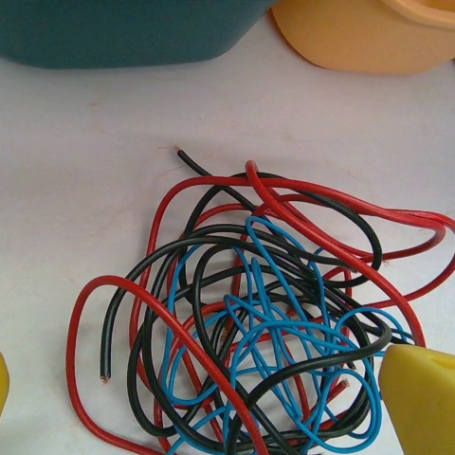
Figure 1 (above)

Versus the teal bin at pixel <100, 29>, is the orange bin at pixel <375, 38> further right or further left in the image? Right.
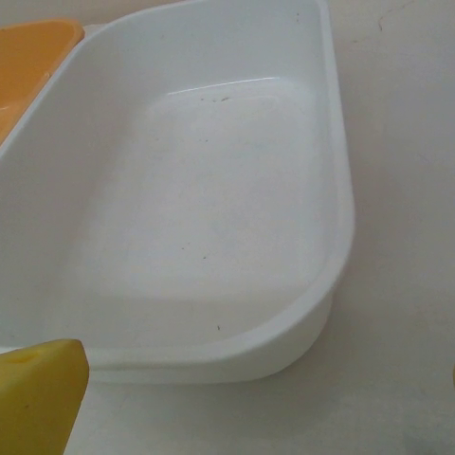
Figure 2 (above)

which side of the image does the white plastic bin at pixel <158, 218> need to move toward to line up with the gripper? Right.
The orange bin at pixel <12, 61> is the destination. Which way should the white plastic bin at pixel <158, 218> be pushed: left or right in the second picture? Left.
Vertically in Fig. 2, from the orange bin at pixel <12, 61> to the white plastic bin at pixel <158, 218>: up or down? Down.
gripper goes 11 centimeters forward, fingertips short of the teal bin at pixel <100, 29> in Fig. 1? No.
